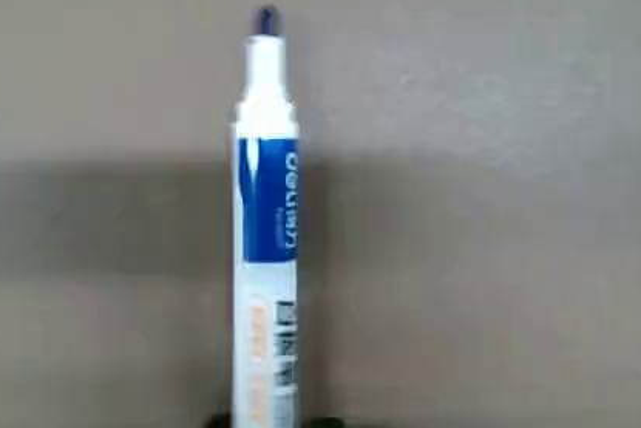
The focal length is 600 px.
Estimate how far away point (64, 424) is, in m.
0.155
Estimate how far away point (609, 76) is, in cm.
14.2
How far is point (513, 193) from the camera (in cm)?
14.6
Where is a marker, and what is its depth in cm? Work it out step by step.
Pixel: (266, 277)
Opposite edges: (231, 292), (296, 292)
Size in pixels = 296 - 231 = 65 px
True size ≈ 1.5 cm
Depth = focal length * true size / size in pixels = 600 * 1.5 / 65 = 13.8 cm
